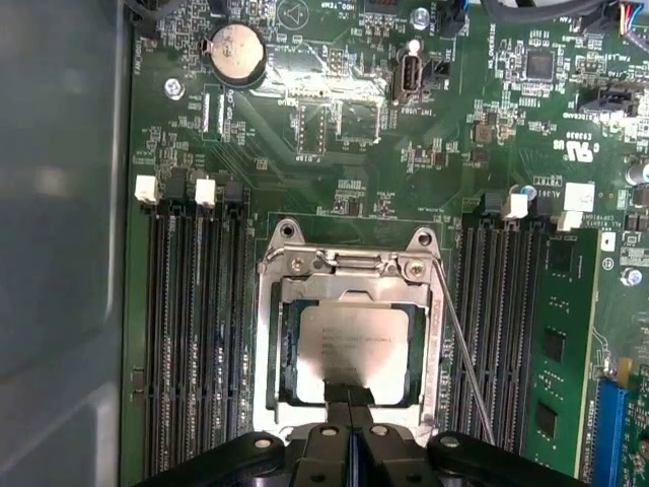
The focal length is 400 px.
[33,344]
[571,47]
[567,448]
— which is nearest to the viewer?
[33,344]

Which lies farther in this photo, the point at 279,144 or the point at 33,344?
the point at 279,144

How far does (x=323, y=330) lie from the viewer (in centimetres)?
15.9

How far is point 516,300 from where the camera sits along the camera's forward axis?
0.168 metres

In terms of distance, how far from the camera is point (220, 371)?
0.162m

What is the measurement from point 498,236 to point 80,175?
0.155m

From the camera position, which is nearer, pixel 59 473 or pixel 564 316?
pixel 59 473

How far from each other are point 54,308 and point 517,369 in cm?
17.3

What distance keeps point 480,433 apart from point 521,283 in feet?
0.219

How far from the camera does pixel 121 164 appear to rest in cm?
15.3

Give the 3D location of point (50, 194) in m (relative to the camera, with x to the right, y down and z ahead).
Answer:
(-0.077, -0.015, 0.112)

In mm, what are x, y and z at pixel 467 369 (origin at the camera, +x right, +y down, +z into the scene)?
(61, 51, 169)

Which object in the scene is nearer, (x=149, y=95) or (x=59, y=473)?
(x=59, y=473)

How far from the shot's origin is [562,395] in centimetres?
15.0

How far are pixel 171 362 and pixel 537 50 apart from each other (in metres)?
0.198

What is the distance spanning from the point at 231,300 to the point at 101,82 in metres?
0.091

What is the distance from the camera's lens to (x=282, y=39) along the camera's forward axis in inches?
6.24

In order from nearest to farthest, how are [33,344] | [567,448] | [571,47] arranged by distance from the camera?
[33,344] → [567,448] → [571,47]

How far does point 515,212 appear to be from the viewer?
0.150m

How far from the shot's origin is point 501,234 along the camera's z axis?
6.44 inches

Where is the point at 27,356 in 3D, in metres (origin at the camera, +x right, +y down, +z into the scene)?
(-0.079, 0.029, 0.106)

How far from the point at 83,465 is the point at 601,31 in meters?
0.266

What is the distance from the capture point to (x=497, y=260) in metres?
0.166
